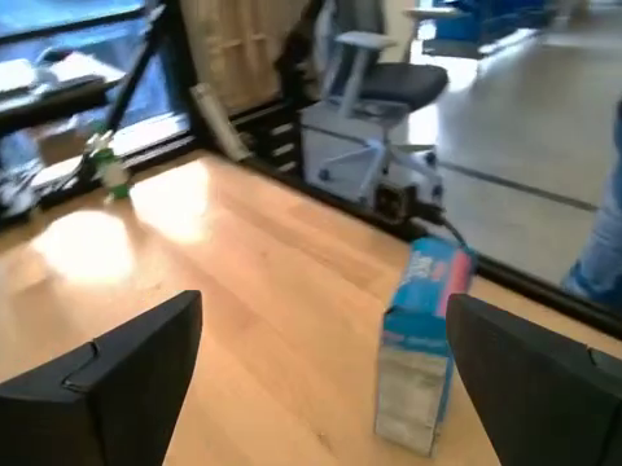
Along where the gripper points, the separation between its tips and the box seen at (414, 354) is 9.4 cm.
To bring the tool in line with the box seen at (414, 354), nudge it right.
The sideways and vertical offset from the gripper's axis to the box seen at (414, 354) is 5.9 cm to the right and 8.1 cm down.
